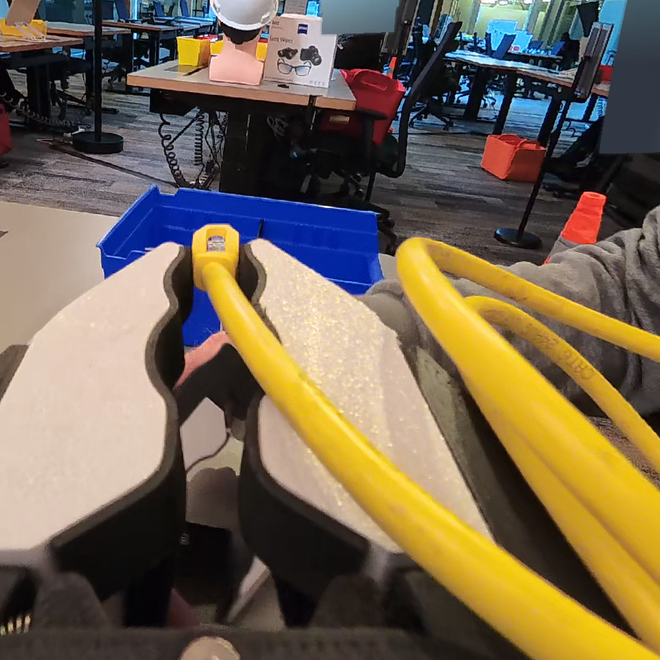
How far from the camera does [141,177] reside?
325.1 cm

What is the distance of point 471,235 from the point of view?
3.29 m

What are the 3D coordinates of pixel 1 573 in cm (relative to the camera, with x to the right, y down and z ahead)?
(-3.7, 2.7, 5.6)

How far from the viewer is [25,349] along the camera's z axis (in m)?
0.08

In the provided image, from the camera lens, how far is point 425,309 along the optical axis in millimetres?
86

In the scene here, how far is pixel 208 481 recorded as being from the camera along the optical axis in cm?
37.6

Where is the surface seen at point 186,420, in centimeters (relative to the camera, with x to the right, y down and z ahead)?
(-8.4, 5.0, 30.7)

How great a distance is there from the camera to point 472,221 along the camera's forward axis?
3515 mm

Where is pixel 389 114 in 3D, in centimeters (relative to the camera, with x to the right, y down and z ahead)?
(23.3, -95.9, 246.2)

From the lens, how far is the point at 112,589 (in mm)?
71

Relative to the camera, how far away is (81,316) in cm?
9.2

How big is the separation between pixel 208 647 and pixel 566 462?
0.139 feet

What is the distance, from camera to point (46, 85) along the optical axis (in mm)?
3758
